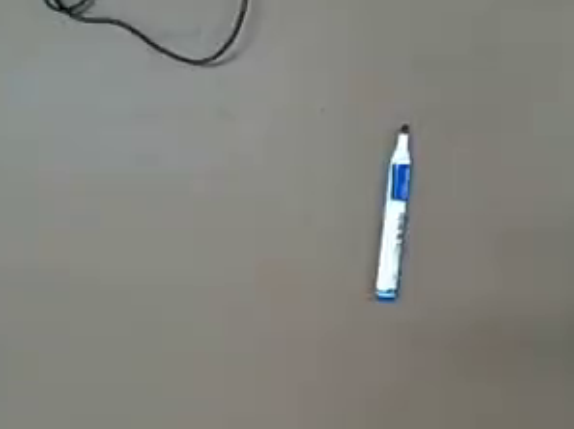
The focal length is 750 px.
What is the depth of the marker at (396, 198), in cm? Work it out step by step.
Physical size: about 13.7 cm
Edge pixels: (385, 301), (404, 126)
Size in pixels = sqrt((404 - 385)^2 + (301 - 126)^2) = 176 px
Distance from the camera = focal length * physical size / size in pixels = 750 * 13.7 / 176 = 58.4 cm
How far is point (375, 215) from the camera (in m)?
0.59
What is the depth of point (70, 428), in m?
0.62
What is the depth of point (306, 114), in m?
0.59
